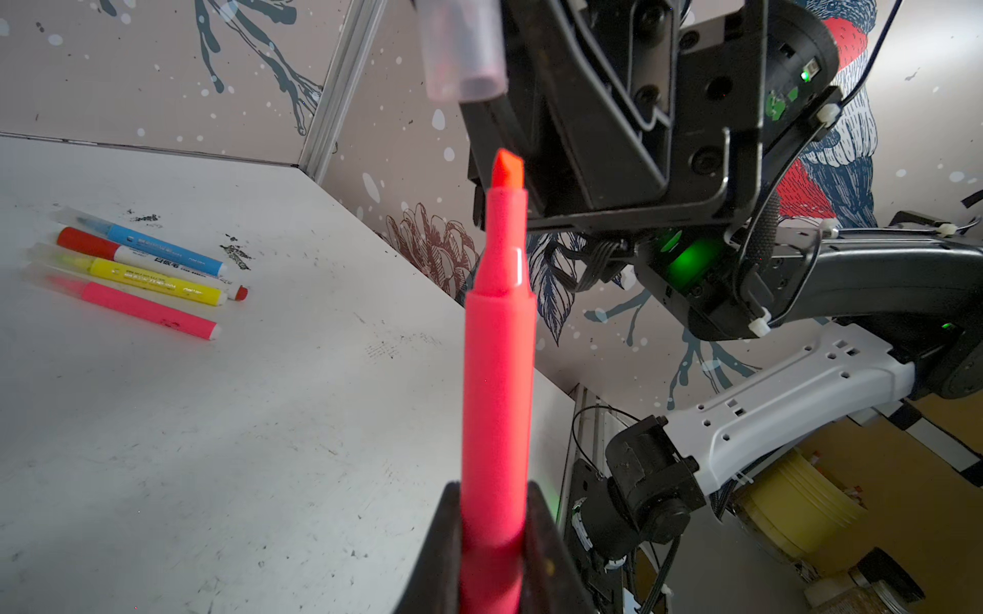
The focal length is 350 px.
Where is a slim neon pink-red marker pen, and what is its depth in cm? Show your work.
Location: (493, 504)
Endpoints: (464, 381), (532, 382)
Apparent span = sqrt((532 - 464)^2 + (382 - 381)^2) = 68 px
Actual span ≈ 1.3 cm
Distance from the camera = focal length * actual span / apparent span = 350 * 1.3 / 68 = 6.7 cm
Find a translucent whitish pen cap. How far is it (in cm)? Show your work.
Location: (462, 43)
Endpoints: (422, 52), (503, 46)
Apparent span = sqrt((503 - 422)^2 + (52 - 46)^2) = 81 px
Actual span ≈ 1.5 cm
Distance from the camera = focal length * actual span / apparent span = 350 * 1.5 / 81 = 6.5 cm
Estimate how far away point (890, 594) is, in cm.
45.6
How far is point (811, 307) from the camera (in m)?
0.231
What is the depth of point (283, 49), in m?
0.595
